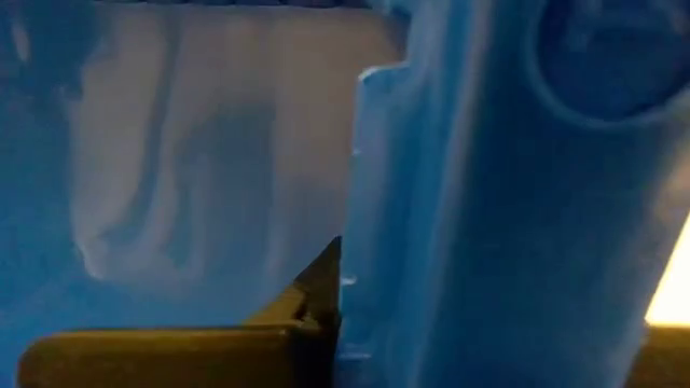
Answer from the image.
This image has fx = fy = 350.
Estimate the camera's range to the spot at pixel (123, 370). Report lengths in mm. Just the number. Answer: 34
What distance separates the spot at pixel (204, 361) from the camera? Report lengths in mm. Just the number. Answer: 34
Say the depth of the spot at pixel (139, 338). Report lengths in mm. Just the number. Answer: 34
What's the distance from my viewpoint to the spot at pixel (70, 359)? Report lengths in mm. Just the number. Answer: 34
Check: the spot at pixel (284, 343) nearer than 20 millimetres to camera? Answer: No.
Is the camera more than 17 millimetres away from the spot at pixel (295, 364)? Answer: Yes.
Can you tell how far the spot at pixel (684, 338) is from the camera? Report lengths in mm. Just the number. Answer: 35
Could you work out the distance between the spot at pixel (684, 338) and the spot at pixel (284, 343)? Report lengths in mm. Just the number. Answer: 40
